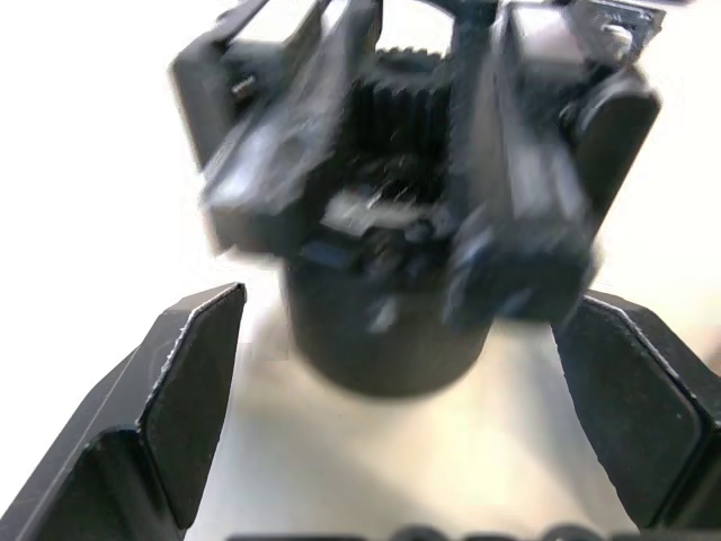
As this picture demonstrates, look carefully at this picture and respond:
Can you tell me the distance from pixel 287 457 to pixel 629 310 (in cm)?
7.0

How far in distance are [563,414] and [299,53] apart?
3.47 inches

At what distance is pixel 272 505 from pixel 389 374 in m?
0.033

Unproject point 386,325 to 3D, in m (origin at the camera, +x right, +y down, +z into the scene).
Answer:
(0.005, 0.010, 0.078)

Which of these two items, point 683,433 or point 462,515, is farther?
point 462,515

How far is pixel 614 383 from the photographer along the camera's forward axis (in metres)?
0.075

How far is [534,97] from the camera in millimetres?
60

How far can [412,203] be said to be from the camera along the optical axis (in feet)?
0.220

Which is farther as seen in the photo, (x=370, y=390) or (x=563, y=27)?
(x=370, y=390)

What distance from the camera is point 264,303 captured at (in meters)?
0.113

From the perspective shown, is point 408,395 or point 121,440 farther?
point 408,395

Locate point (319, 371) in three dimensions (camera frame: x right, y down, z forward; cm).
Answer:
(-0.9, 2.2, 9.8)

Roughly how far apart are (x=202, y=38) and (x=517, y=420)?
0.093 m

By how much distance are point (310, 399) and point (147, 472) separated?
43 millimetres

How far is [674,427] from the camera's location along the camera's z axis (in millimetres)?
62

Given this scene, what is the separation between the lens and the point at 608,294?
81 millimetres

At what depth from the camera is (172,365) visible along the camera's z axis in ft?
0.214

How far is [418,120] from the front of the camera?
70mm

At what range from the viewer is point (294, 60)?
0.207 feet

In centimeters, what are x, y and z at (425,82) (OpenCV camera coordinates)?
(1.0, -2.9, 6.9)

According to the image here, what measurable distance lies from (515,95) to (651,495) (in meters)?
0.063
